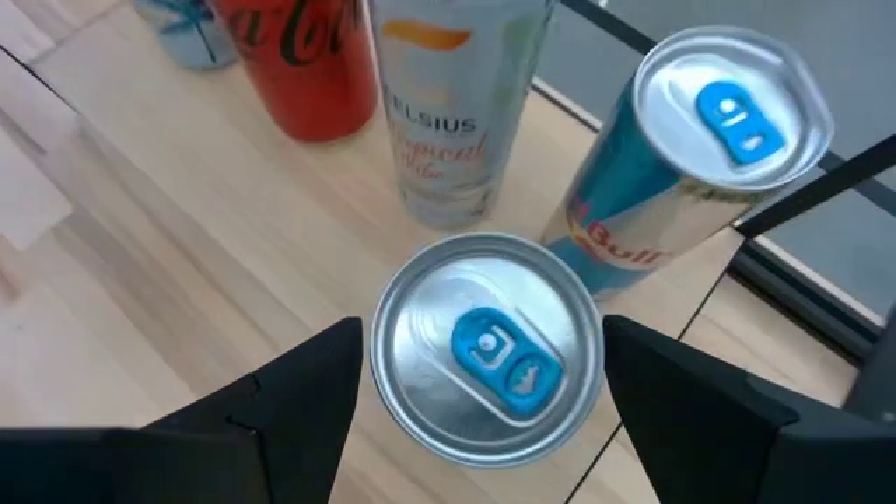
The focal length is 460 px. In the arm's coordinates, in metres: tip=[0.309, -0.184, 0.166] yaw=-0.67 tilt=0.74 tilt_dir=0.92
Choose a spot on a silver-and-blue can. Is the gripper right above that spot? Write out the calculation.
Silver-and-blue can: pixel (720, 126)
Where the gripper would land: (469, 385)
Gap right in the image ≈ 0.064 m
Gap up in the image ≈ 0.055 m
Image right, in the arm's axes = (cos(yaw), sin(yaw)) = (cos(-0.67), sin(-0.67)) = (0.784, -0.621)
Image up, in the arm's axes = (-sin(yaw), cos(yaw)) = (0.621, 0.784)
Move = gap right × image right + gap up × image up = 0.064 × (0.784, -0.621) + 0.055 × (0.621, 0.784) = (0.084, 0.003) m
New position = tip + move = (0.309, -0.184) + (0.084, 0.003) = (0.393, -0.181) m
Length of the move = √(0.084² + 0.003²) = 0.084 m
Lined up (within 0.02 m)? 0.084 ≥ 0.02, so no
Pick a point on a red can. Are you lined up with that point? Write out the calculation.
Red can: pixel (300, 37)
Where the gripper would land: (469, 385)
Gap right in the image ≈ -0.073 m
Gap up in the image ≈ 0.134 m
Image right, in the arm's axes = (cos(yaw), sin(yaw)) = (cos(-0.67), sin(-0.67)) = (0.784, -0.621)
Image up, in the arm's axes = (-sin(yaw), cos(yaw)) = (0.621, 0.784)
Move = gap right × image right + gap up × image up = -0.073 × (0.784, -0.621) + 0.134 × (0.621, 0.784) = (0.026, 0.150) m
New position = tip + move = (0.309, -0.184) + (0.026, 0.150) = (0.335, -0.034) m
Length of the move = √(0.026² + 0.150²) = 0.152 m
Lined up (within 0.02 m)? 0.152 ≥ 0.02, so no
